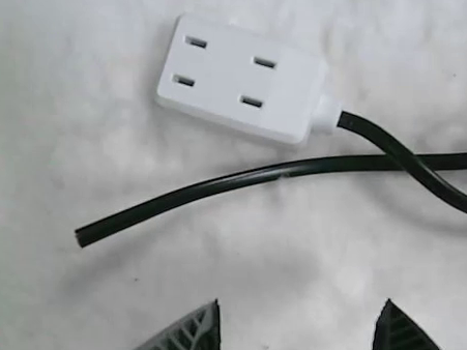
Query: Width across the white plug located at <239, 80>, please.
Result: I'd estimate 0.027 metres.
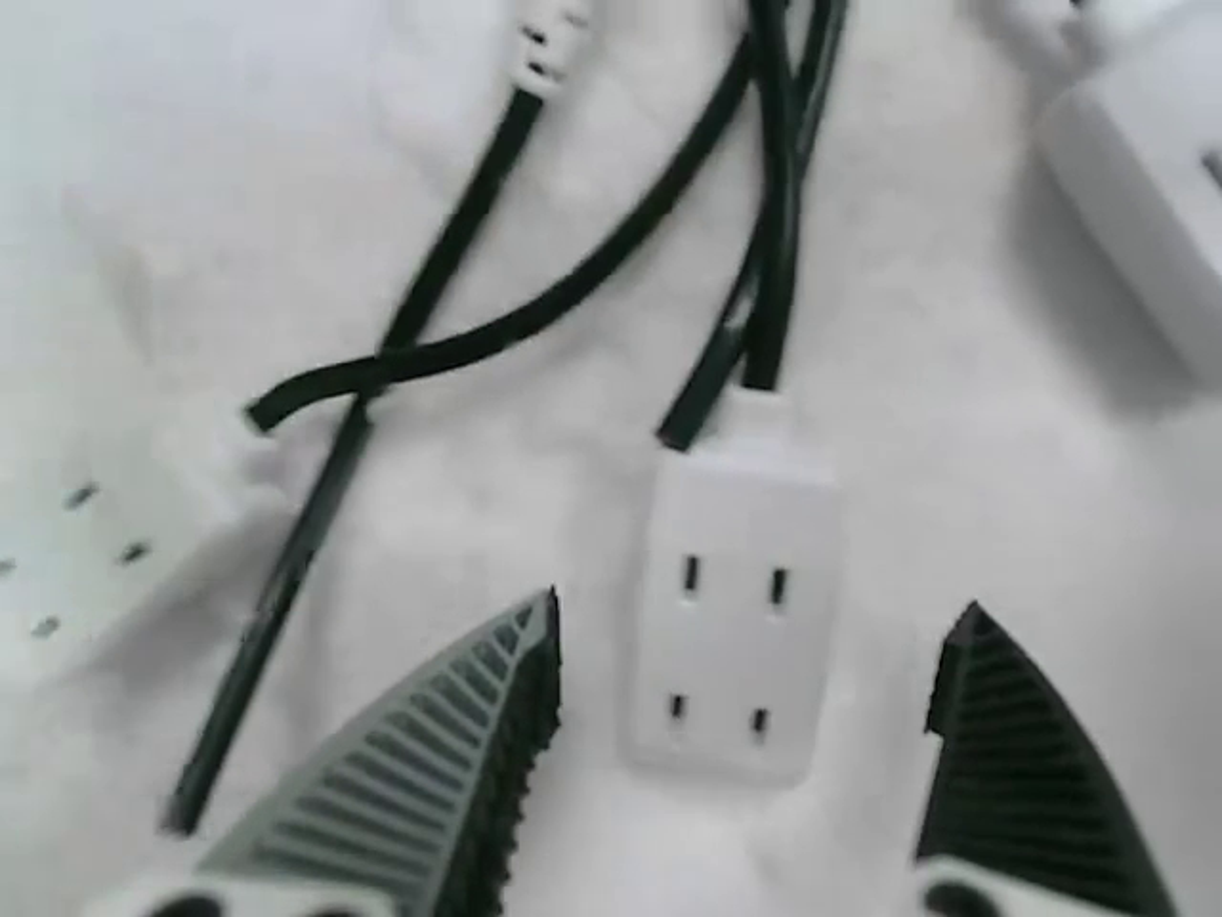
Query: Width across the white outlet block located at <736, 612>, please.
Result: I'd estimate 0.028 metres.
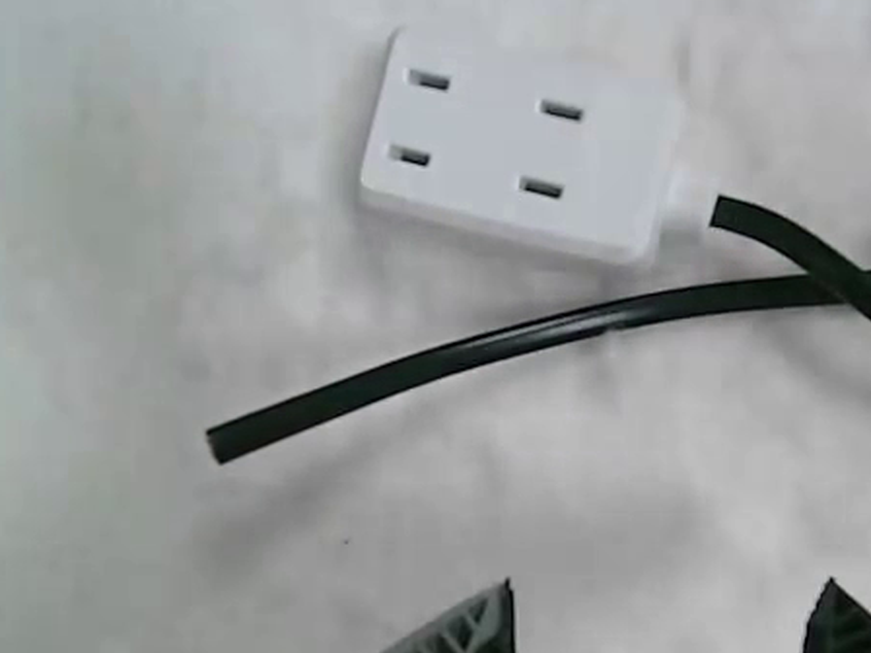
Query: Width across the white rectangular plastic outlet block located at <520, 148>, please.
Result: I'd estimate 0.028 metres.
